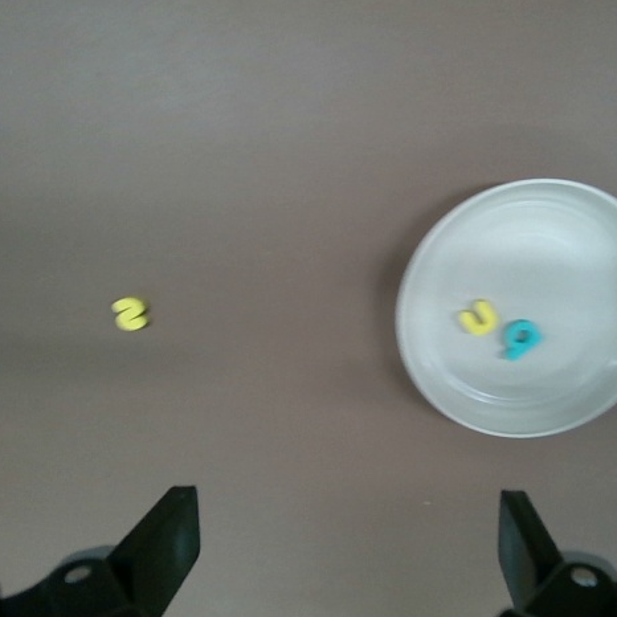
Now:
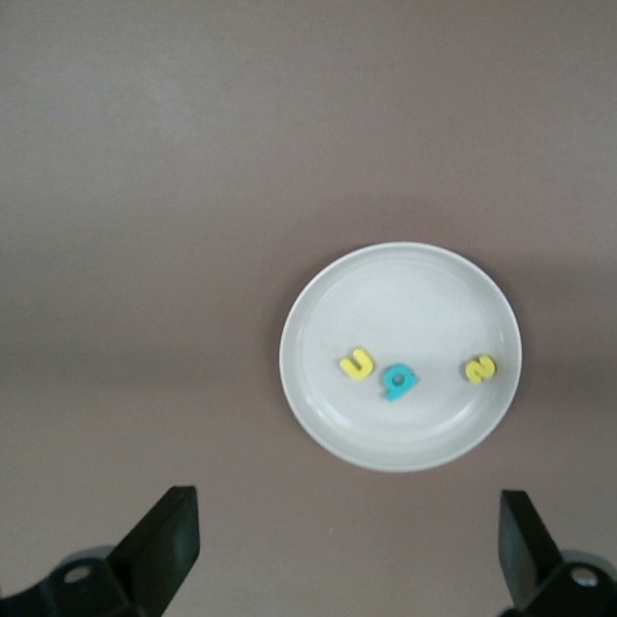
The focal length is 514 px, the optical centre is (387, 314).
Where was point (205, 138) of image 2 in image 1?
[330, 52]
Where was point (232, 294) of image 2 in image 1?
[345, 235]
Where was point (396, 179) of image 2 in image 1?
[541, 109]
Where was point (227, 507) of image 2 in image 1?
[318, 473]
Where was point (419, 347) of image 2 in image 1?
[548, 301]
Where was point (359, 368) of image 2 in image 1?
[481, 323]
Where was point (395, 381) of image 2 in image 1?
[518, 339]
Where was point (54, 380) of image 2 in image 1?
[138, 327]
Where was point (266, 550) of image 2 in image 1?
[357, 520]
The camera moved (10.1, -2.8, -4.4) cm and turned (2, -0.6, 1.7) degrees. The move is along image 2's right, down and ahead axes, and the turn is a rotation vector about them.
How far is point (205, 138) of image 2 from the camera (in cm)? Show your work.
Match in image 1: (330, 52)
Lens distortion: small
Without the rotation = (330, 52) rotated by (-2, 0.6, -1.7) degrees = (329, 76)
Disparity in x = 329 - 205 = 124 px
Pixels from centre = 329 - 387 = -58 px
Depth = (focal length * move right - pixels from centre * move ahead) / disparity = (514 * 10.1 - (-58) * (-4.4)) / 124 = (5191.4 - 255.2) / 124 = 4936.2 / 124 = 39.8 cm
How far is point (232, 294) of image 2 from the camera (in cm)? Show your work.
Match in image 1: (345, 235)
Lens distortion: small
Without the rotation = (345, 235) rotated by (-2, 0.6, -1.7) degrees = (349, 255)
Disparity in x = 349 - 232 = 117 px
Pixels from centre = 349 - 387 = -38 px
Depth = (focal length * move right - pixels from centre * move ahead) / disparity = (514 * 10.1 - (-38) * (-4.4)) / 117 = (5191.4 - 167.2) / 117 = 5024.2 / 117 = 42.9 cm
